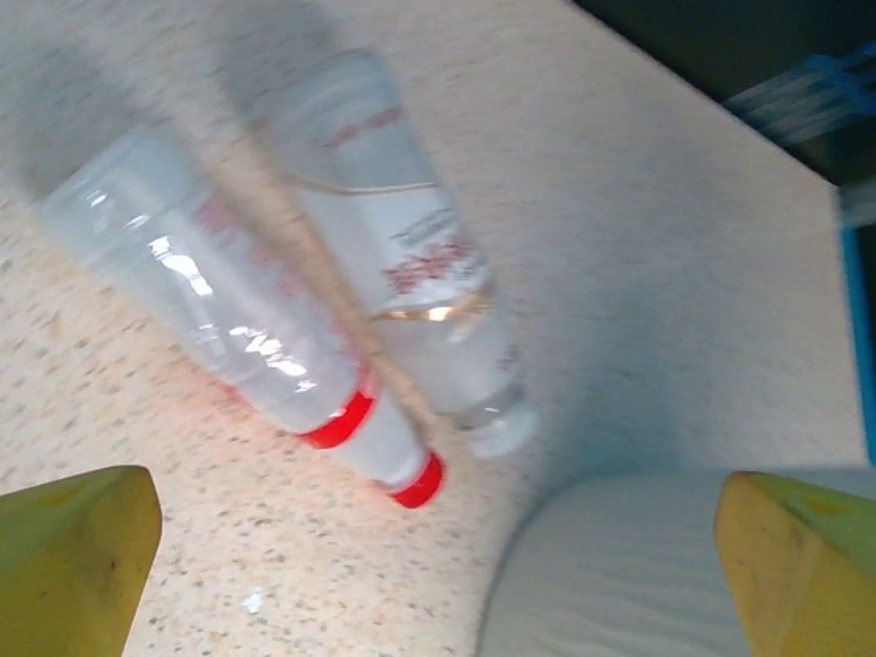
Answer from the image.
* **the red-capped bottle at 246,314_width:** 5 cm
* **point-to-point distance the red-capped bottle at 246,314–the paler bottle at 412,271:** 7 cm
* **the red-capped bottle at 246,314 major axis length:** 20 cm
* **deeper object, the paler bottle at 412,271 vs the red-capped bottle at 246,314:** The paler bottle
